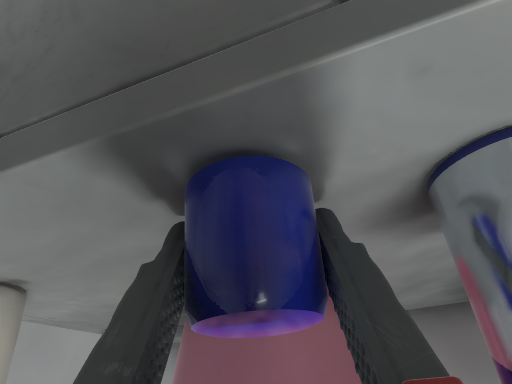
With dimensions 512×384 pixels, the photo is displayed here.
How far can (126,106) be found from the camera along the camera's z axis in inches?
5.19

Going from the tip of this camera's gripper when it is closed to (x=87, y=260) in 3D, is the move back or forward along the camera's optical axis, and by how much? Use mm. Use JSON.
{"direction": "forward", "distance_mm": 63}

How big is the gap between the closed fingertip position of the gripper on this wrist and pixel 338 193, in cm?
4.9

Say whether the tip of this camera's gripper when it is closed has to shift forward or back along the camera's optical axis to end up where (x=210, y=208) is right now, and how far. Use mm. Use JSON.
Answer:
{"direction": "back", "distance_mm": 41}

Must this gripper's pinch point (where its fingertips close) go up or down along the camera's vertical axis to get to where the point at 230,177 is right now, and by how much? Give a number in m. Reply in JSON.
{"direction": "up", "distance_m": 0.024}

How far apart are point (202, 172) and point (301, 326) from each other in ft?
0.230

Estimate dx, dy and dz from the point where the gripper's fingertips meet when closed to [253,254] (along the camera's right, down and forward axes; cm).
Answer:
(0.0, 0.2, -5.4)

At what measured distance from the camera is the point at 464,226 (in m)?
0.142

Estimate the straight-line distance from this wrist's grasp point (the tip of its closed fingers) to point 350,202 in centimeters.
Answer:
5.8

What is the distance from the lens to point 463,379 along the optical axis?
16.18 inches

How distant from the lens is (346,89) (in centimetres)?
11.7

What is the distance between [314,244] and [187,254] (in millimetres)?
48

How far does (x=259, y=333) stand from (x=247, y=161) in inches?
2.67

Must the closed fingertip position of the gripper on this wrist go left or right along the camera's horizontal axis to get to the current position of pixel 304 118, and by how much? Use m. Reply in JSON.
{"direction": "right", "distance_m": 0.019}

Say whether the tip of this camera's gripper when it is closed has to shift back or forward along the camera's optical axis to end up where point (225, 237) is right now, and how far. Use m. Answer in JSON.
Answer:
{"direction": "back", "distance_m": 0.050}

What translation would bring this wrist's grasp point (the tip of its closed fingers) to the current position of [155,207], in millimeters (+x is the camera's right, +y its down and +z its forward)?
(-50, -11, 9)

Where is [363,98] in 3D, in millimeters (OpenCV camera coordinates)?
(38, -33, 121)

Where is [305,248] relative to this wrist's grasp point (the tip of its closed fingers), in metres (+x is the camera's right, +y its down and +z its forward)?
(0.019, 0.001, -0.046)

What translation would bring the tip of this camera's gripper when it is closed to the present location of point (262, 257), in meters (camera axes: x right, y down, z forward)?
(0.003, 0.003, -0.055)

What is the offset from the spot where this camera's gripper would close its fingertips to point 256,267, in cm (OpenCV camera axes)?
(0.1, 0.6, -5.7)
